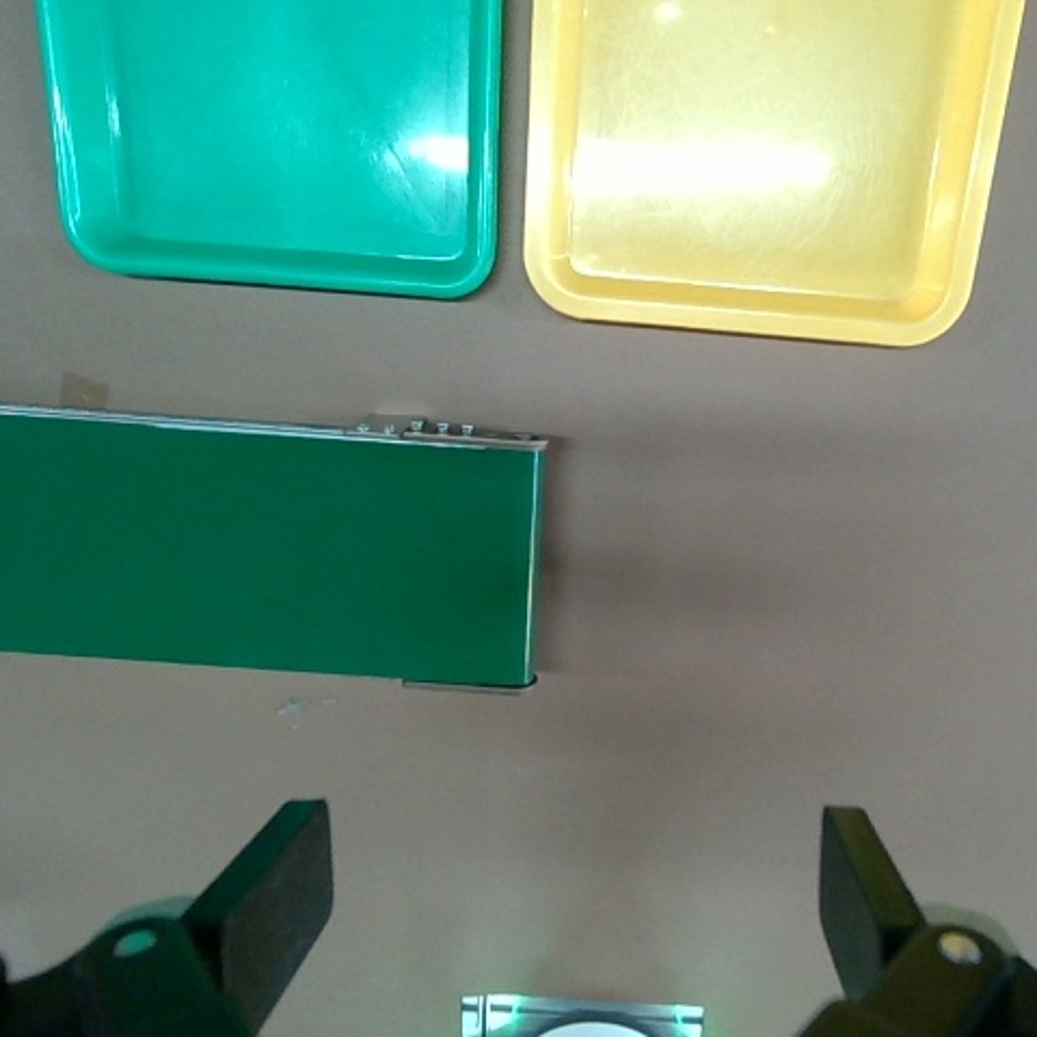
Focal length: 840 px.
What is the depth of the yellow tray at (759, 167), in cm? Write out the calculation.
Real span: about 26.3 cm
Edge pixels: (530, 156), (990, 174)
Apparent span = sqrt((990 - 530)^2 + (174 - 156)^2) = 460 px
Distance from the camera = focal length * real span / apparent span = 840 * 26.3 / 460 = 48.0 cm
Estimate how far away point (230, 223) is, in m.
0.506
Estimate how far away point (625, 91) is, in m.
0.485
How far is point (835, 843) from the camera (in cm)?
13.7
